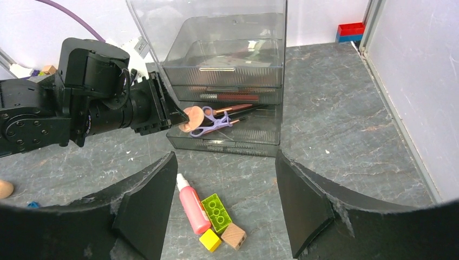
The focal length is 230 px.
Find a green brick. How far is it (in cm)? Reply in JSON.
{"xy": [214, 208], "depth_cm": 42.5}
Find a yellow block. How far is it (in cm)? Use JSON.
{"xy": [209, 239], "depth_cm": 38.9}
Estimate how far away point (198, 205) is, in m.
0.424
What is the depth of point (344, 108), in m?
0.537
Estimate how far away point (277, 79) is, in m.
0.442
